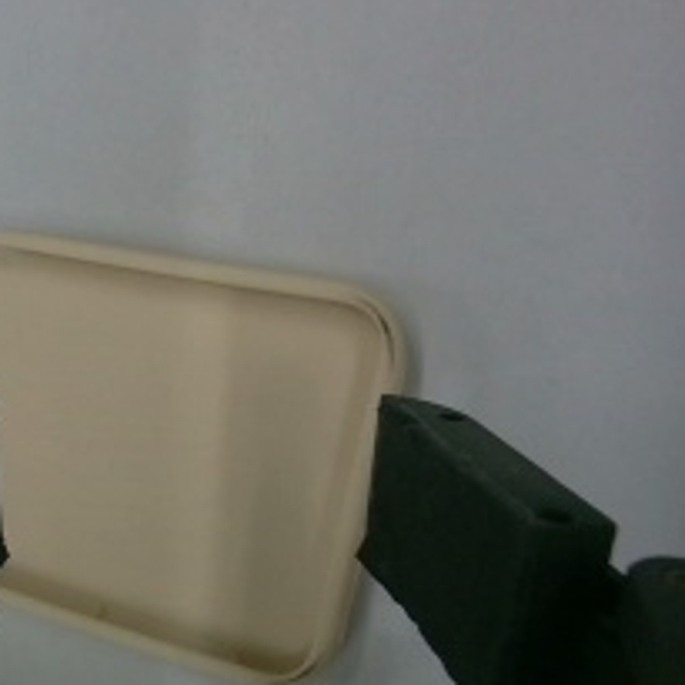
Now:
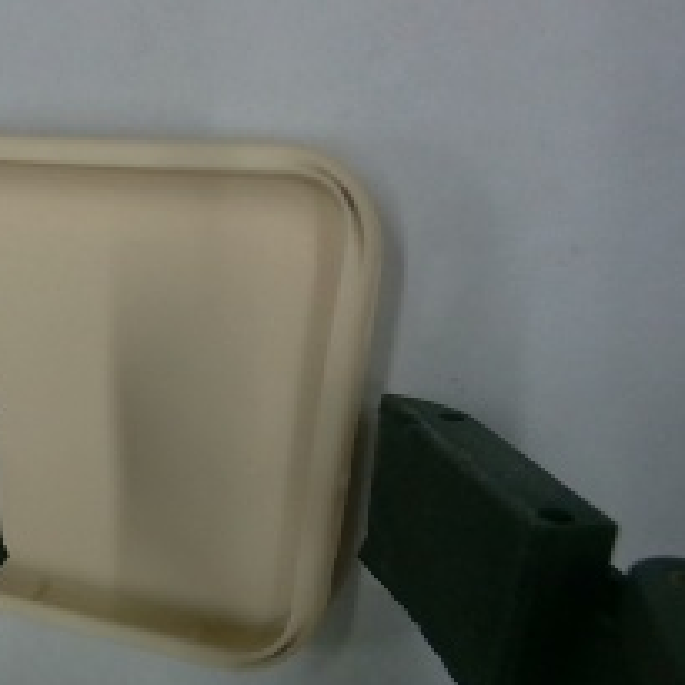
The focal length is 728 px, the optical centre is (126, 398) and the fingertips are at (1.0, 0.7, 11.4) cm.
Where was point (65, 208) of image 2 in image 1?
[158, 307]
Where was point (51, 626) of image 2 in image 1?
[108, 644]
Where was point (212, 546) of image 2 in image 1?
[251, 583]
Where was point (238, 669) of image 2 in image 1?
out of view
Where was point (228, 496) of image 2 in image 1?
[269, 542]
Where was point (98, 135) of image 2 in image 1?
[191, 255]
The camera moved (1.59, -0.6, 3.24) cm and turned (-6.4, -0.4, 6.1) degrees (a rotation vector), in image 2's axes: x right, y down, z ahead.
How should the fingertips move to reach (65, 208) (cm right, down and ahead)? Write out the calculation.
Match in image 1: (158, 307)
Lens distortion: small
Corrected for the turn = (158, 307) rotated by (6.4, 0.4, -6.1) degrees = (149, 220)
Shift in x = 149 - 65 = 84 px
Pixels from centre = 149 - 126 = 23 px
Depth = (focal length * move right - pixels from centre * move ahead) / shift = (728 * 1.59 - 23 * 3.24) / 84 = (1157.52 - 74.52) / 84 = 1083 / 84 = 12.9 cm
Right of the camera = (x - centre x) * depth / focal length = (65 - 126) * 12.9 / 728 = -1.1 cm
Down from the camera = (y - centre y) * depth / focal length = (208 - 398) * 12.9 / 728 = -3.4 cm
From the fingertips = (right, down, depth) - fingertips = (-1.1, -3.4, 12.9) - (1.0, 0.7, 11.4) = (-2.1, -4.1, 1.5) cm
Between the fingers? no
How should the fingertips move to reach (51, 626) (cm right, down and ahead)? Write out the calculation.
Match in image 1: (108, 644)
Lens distortion: small
Corrected for the turn = (108, 644) rotated by (6.4, 0.4, -6.1) degrees = (135, 557)
Shift in x = 135 - 51 = 84 px
Pixels from centre = 135 - 126 = 9 px
Depth = (focal length * move right - pixels from centre * move ahead) / shift = (728 * 1.59 - 9 * 3.24) / 84 = (1157.52 - 29.16) / 84 = 1128.36 / 84 = 13.4 cm
Right of the camera = (x - centre x) * depth / focal length = (51 - 126) * 13.4 / 728 = -1.4 cm
Down from the camera = (y - centre y) * depth / focal length = (626 - 398) * 13.4 / 728 = 4.2 cm
From the fingertips = (right, down, depth) - fingertips = (-1.4, 4.2, 13.4) - (1.0, 0.7, 11.4) = (-2.4, 3.5, 2.0) cm
Between the fingers? no
